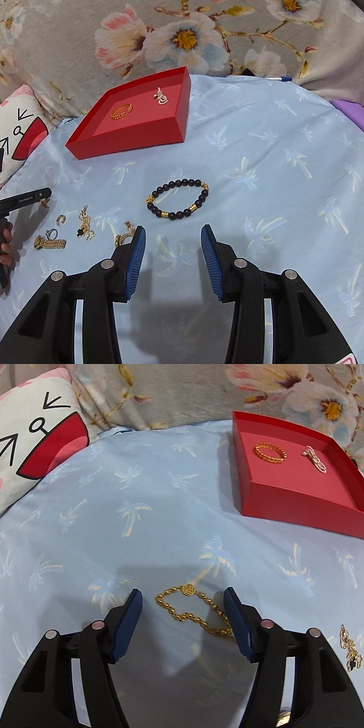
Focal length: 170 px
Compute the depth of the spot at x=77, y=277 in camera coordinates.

66 mm or so.

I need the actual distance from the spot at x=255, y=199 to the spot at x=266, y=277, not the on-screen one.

115 mm

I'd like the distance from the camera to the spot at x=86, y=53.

Maybe 355 mm.

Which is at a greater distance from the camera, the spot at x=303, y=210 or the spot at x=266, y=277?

The spot at x=303, y=210.

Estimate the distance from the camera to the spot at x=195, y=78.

Depth: 410 mm.

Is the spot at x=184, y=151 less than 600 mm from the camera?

yes

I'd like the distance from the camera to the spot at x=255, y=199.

I'd say 176 mm.

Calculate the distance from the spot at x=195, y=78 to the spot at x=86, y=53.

Looks like 340 mm.

